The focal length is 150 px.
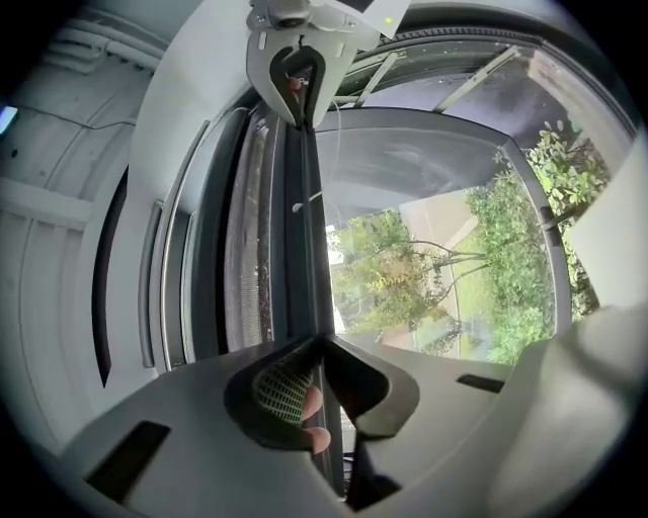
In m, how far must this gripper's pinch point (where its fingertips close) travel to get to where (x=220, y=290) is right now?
0.139

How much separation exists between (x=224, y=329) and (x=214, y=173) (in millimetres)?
221

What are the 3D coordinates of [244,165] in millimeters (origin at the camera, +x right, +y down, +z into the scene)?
(-129, -155, 213)

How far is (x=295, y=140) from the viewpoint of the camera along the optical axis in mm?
144

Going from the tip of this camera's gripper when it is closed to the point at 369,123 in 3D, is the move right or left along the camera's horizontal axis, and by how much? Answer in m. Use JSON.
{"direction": "right", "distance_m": 0.107}

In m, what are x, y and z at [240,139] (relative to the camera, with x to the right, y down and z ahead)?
(-0.147, -0.215, 0.212)

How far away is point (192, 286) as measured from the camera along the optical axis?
14.9cm

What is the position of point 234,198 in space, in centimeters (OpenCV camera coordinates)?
(-12.6, -8.6, 19.3)

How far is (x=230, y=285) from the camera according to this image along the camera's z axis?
168 millimetres

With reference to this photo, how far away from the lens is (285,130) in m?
0.146

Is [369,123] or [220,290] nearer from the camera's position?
[220,290]

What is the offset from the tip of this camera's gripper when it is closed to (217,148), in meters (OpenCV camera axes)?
(-0.192, -0.247, 0.090)

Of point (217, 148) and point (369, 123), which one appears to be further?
point (369, 123)

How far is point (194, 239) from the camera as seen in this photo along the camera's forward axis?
0.534 ft

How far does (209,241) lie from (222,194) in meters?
0.070

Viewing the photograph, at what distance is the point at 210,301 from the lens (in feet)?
0.495

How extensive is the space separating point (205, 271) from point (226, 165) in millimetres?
166

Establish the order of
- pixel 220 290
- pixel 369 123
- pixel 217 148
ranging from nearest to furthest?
pixel 220 290 → pixel 217 148 → pixel 369 123

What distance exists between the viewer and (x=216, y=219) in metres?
0.174

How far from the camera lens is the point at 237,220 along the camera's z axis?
194 millimetres

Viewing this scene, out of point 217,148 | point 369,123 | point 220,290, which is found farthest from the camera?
point 369,123

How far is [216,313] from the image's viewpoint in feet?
0.497

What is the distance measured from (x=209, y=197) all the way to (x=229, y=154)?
89mm

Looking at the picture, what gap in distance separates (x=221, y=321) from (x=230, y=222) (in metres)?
0.126

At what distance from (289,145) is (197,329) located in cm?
23.2
